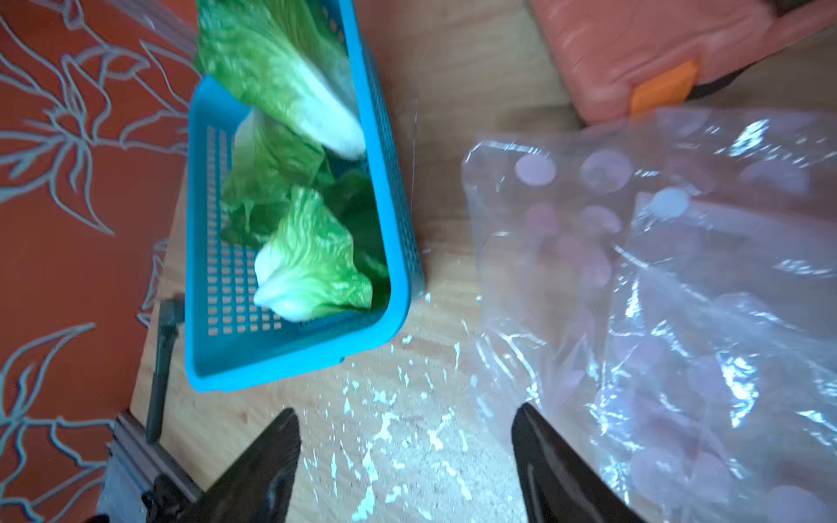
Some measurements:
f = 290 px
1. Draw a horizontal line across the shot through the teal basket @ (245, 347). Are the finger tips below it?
Yes.
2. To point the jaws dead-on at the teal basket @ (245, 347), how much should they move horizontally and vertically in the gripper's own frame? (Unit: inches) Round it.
It's 7 in left and 5 in down.
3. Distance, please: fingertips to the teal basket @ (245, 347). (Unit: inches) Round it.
Distance is 11 in.
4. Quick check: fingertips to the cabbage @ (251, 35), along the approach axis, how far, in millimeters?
241 mm ahead.
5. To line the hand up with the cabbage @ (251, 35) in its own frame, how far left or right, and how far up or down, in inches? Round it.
It's 5 in left and 5 in up in the gripper's frame.
